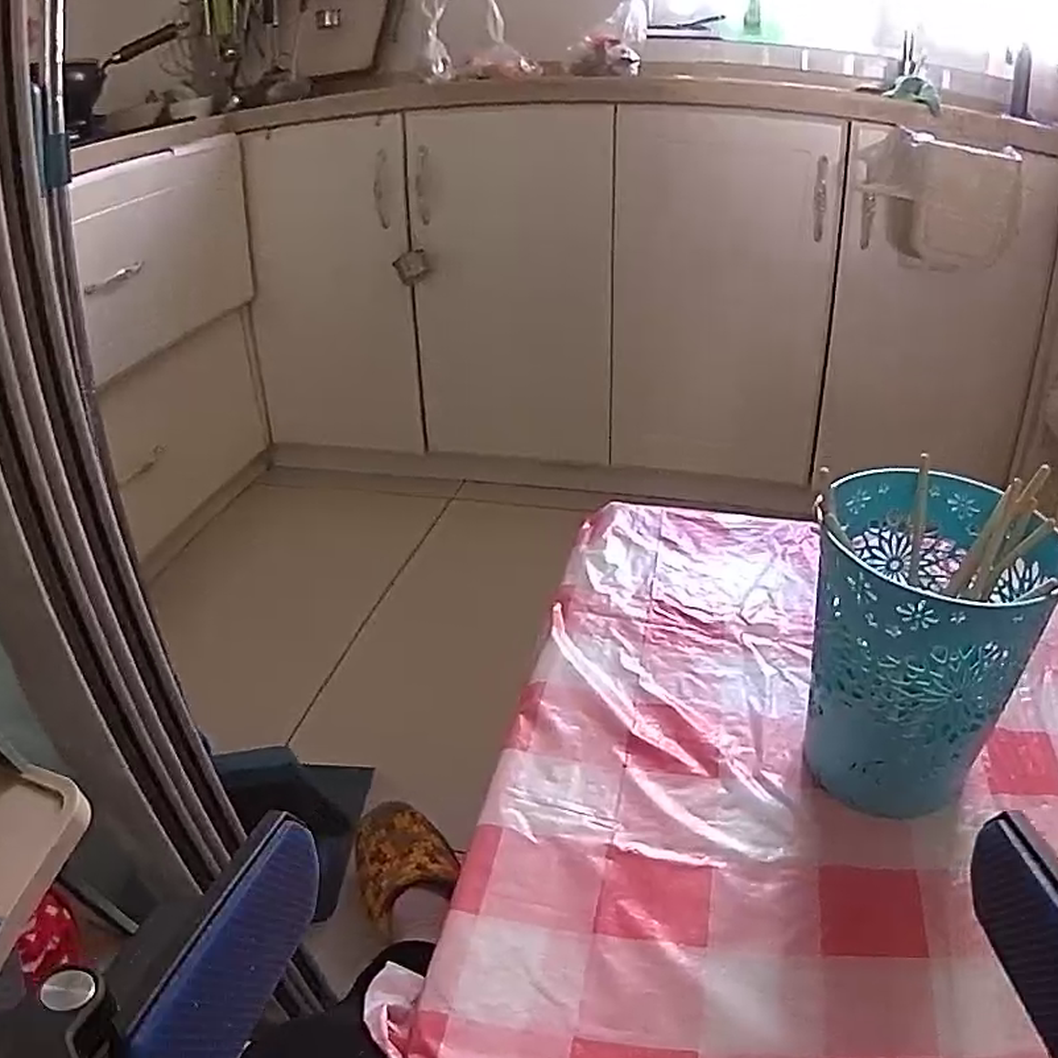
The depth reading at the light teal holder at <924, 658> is 35.3 cm.
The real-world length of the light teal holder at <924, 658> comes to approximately 19.1 cm.
